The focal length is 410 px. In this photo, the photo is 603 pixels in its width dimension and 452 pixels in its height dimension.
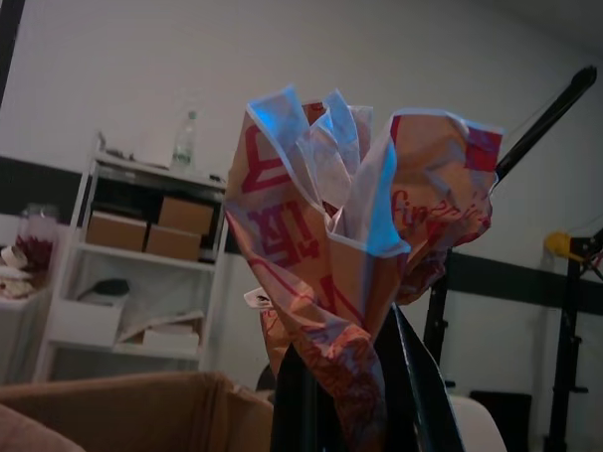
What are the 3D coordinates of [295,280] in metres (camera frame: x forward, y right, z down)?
(0.071, -0.001, 0.009)

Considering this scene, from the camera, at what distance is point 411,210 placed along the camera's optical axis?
3.15 inches

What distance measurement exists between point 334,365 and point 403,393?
0.041 ft

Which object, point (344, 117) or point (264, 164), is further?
point (344, 117)

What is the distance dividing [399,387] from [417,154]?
45 mm

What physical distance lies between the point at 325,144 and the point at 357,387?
5.5 centimetres

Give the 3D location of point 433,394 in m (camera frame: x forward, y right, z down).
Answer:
(0.063, 0.021, 0.027)

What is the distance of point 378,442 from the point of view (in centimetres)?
6.4

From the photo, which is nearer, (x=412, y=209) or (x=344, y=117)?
(x=412, y=209)

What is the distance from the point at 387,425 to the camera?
64mm

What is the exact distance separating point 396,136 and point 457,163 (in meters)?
0.01

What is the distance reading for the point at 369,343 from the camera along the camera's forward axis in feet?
0.21

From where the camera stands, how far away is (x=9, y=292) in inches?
51.56

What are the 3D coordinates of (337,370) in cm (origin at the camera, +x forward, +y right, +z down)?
(6.3, 0.6, 2.2)

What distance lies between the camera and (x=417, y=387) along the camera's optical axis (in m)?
0.06

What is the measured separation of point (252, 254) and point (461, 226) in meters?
0.04

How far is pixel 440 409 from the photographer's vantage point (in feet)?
0.20

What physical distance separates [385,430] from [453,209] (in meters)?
0.04

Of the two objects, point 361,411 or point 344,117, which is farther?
point 344,117

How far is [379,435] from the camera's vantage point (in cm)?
6.4

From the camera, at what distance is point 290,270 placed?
72 millimetres
